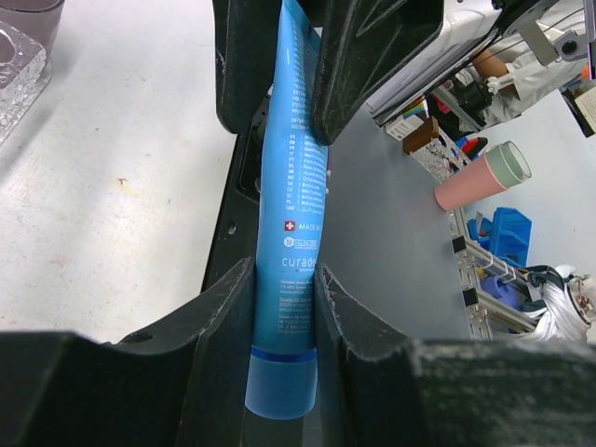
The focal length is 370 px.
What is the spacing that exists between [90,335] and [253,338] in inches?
8.84

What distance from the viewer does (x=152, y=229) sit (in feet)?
1.187

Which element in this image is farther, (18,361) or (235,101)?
(235,101)

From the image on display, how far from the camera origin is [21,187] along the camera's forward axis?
11.96 inches

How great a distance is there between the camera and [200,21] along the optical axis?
549mm

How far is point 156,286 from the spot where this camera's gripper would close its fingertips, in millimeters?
232

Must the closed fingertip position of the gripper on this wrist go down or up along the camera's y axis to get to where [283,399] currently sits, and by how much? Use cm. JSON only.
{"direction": "down", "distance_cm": 4.4}

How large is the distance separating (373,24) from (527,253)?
7.834ft

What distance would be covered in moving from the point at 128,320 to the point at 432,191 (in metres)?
0.695

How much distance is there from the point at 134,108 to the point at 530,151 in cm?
267.3

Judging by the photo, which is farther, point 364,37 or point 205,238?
point 205,238

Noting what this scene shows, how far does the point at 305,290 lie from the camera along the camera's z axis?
129 millimetres

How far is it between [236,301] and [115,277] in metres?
0.264

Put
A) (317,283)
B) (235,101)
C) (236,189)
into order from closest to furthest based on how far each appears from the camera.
(317,283) → (235,101) → (236,189)

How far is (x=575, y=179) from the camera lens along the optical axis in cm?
218.8

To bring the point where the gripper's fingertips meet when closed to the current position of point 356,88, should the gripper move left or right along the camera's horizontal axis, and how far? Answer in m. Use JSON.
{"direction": "right", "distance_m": 0.027}

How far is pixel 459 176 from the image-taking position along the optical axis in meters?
0.776

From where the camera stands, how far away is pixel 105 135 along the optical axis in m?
0.372

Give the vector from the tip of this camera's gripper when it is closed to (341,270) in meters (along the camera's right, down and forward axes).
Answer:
(0.068, 0.043, 0.363)

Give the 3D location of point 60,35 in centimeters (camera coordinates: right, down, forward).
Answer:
(-25.2, -20.6, 38.8)

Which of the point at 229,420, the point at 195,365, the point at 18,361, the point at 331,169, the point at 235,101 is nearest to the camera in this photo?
the point at 18,361

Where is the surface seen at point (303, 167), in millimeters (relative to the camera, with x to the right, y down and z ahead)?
(3, -22, 132)

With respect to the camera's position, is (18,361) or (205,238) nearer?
(18,361)

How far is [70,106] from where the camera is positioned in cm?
36.1

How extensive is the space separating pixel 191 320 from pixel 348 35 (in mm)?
98

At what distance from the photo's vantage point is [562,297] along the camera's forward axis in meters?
0.800

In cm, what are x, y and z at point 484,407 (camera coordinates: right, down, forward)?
(1.5, 1.5, 3.0)
